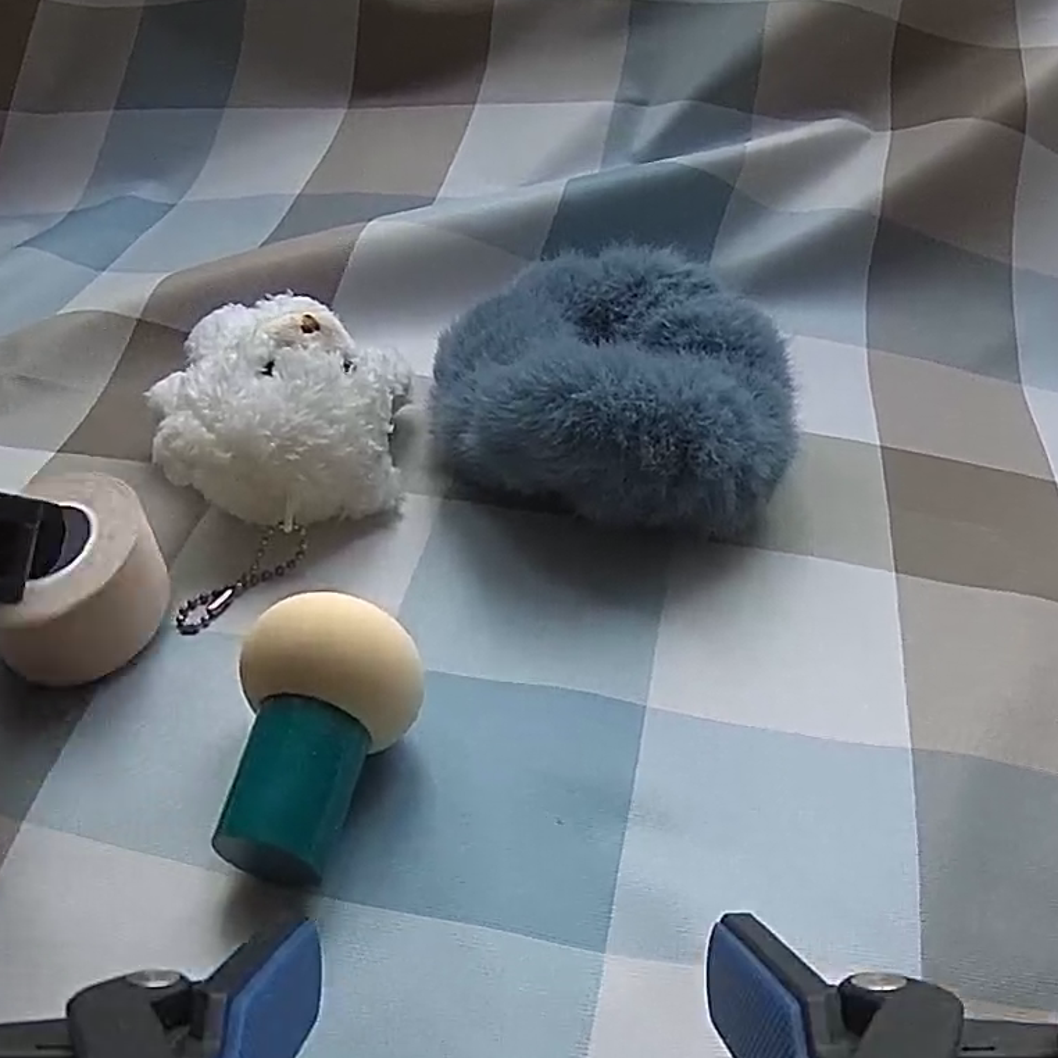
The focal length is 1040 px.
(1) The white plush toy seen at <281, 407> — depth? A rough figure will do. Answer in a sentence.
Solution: Relative to the camera, the white plush toy seen at <281, 407> sits at a depth of 9 inches.
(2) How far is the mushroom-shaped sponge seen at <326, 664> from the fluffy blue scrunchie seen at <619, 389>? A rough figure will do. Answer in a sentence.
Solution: The distance of the mushroom-shaped sponge seen at <326, 664> from the fluffy blue scrunchie seen at <619, 389> is about 4 inches.
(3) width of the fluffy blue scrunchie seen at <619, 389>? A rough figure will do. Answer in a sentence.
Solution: A gripper closing on the fluffy blue scrunchie seen at <619, 389> needs an opening of about 4 inches.
